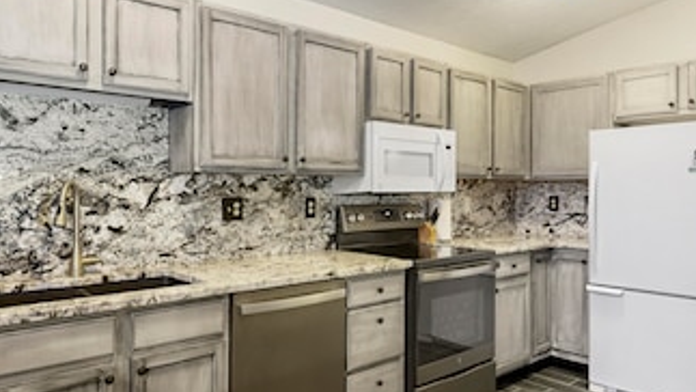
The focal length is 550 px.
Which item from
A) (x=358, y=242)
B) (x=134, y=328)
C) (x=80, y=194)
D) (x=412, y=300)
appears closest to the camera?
(x=134, y=328)

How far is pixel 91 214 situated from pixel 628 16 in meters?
4.12

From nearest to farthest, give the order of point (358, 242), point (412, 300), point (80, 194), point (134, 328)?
point (134, 328) < point (80, 194) < point (412, 300) < point (358, 242)

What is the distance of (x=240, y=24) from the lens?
8.65 feet

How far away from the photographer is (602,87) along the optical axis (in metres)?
4.20

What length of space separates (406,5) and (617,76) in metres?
1.71

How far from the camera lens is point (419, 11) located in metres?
3.71

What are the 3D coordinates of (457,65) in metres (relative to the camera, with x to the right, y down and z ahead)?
(0.85, -1.04, 4.43)

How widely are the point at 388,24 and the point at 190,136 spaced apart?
1.93 meters

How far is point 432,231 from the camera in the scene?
4028 millimetres

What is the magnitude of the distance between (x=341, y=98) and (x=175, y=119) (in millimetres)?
967

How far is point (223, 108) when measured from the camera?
2.58 m

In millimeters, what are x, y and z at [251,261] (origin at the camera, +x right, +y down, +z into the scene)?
(-535, 353, 2935)

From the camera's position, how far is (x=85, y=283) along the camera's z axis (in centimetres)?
230

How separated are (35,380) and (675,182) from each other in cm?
344

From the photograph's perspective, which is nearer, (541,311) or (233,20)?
(233,20)

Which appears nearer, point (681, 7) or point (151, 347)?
point (151, 347)

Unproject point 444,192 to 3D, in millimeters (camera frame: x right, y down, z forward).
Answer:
(653, -26, 3860)

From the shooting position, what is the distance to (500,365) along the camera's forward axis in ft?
12.3

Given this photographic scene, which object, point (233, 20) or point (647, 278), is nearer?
point (233, 20)

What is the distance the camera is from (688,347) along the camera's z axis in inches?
132

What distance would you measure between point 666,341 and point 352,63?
2.49 metres

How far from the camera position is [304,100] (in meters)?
2.94
